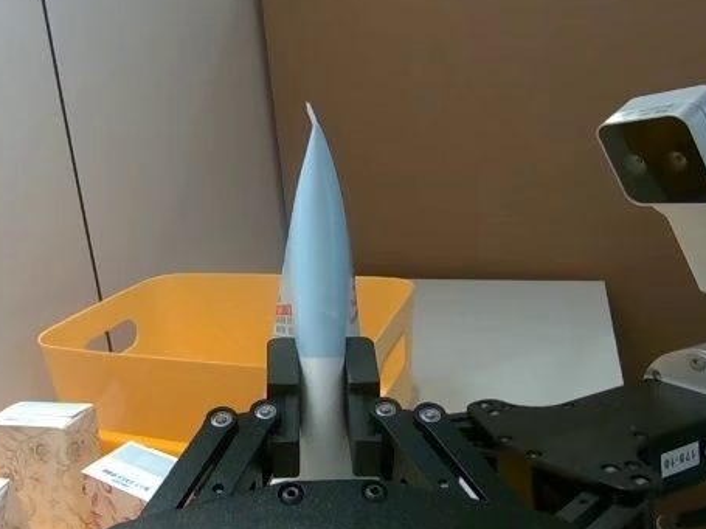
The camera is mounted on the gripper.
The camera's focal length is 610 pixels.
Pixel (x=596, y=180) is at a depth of 32.1 in.
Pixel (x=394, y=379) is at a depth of 20.0 in.
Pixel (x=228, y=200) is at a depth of 34.2 in.
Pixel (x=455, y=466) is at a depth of 5.9 in.
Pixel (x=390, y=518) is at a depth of 5.2 in.
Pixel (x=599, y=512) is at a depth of 8.1 in.
